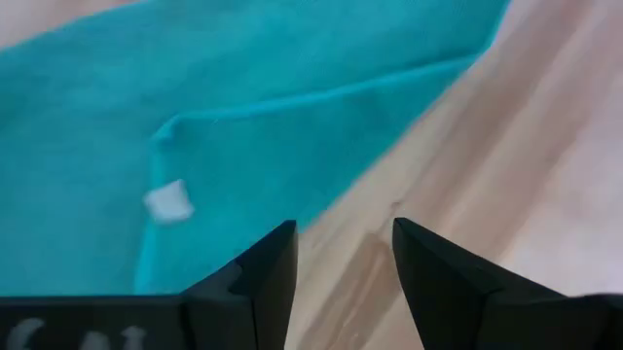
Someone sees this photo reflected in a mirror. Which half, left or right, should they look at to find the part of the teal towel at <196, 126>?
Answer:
right
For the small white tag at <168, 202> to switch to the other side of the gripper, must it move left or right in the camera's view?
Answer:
right
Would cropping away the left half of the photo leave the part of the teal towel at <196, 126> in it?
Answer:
no
